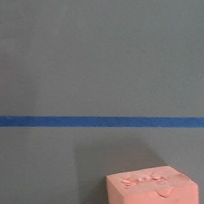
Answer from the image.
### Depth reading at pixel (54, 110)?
approx. 305 mm

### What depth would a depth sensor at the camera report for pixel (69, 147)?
approx. 309 mm

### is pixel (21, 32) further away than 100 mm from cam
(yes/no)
yes

